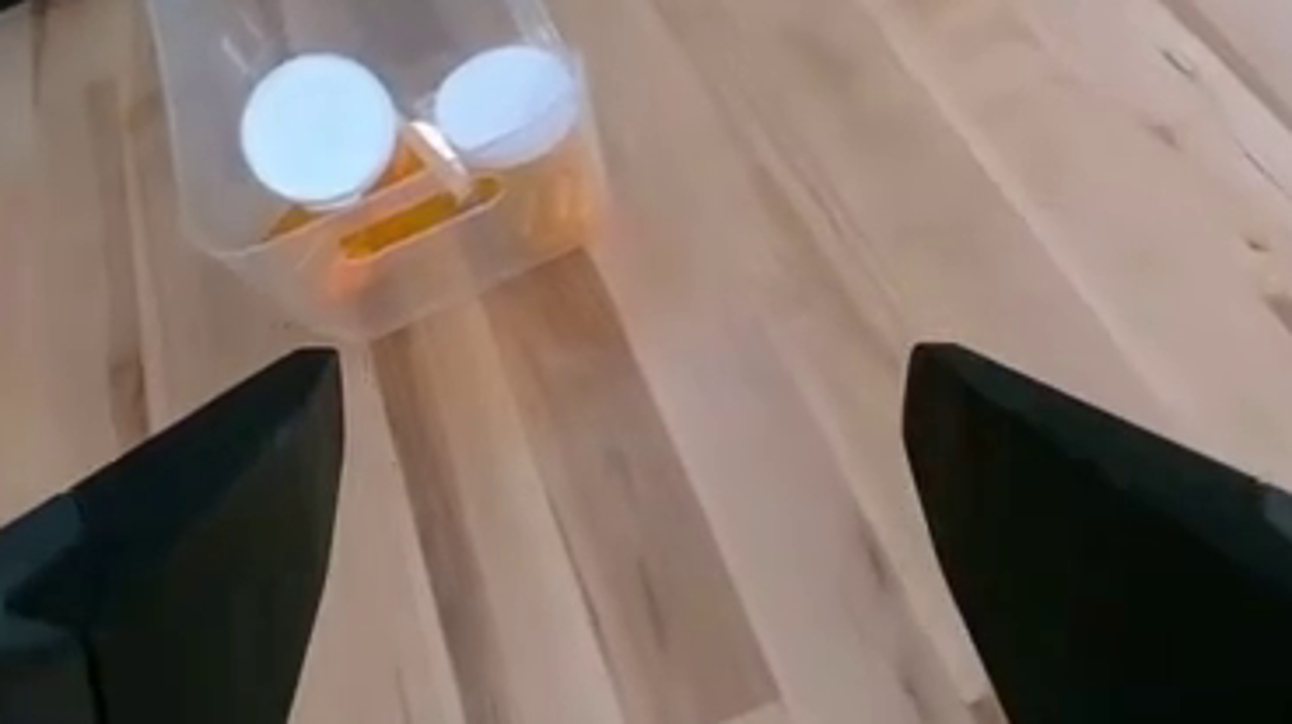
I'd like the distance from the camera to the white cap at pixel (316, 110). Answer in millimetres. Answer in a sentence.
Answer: The distance from the camera to the white cap at pixel (316, 110) is 331 mm.
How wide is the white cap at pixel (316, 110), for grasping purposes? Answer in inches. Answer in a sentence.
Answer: To grasp the white cap at pixel (316, 110), the gripper must open about 1.8 in.
